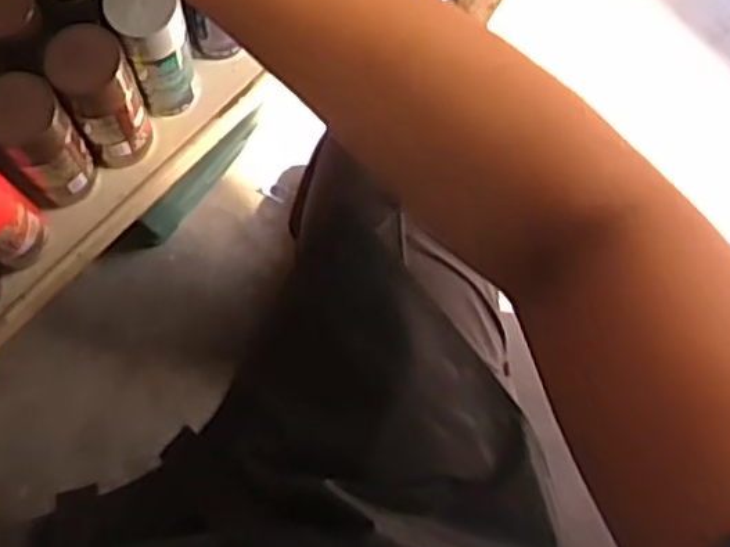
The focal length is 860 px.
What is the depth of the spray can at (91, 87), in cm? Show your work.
Endpoints: (61, 29), (142, 158)
Real size ≈ 13.6 cm
Size in the image = sqrt((142 - 61)^2 + (158 - 29)^2) = 152 px
Depth = focal length * real size / size in the image = 860 * 13.6 / 152 = 76.9 cm
